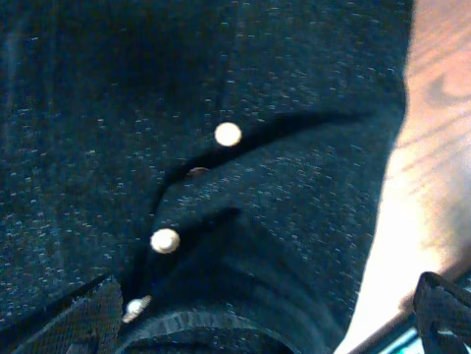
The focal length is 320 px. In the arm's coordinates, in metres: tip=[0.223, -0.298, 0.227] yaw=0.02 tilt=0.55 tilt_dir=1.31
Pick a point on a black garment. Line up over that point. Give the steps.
Black garment: pixel (96, 85)
Going straight down, the gripper lands at: (223, 232)
Error right in the image ≈ -0.120 m
Error up in the image ≈ 0.132 m
Image right, in the arm's axes = (cos(yaw), sin(yaw)) = (cos(0.02), sin(0.02)) = (1.000, 0.020)
Image up, in the arm's axes = (-sin(yaw), cos(yaw)) = (-0.020, 1.000)
Move = error right · image right + error up · image up = -0.120 · (1.000, 0.020) + 0.132 · (-0.020, 1.000) = (-0.123, 0.130) m
Goal = tip + move = (0.223, -0.298) + (-0.123, 0.130) = (0.100, -0.168) m
Length of the move = √((-0.123)² + 0.130²) = 0.179 m
Lined up before moving (within 0.02 m)? 0.179 ≥ 0.02, so no
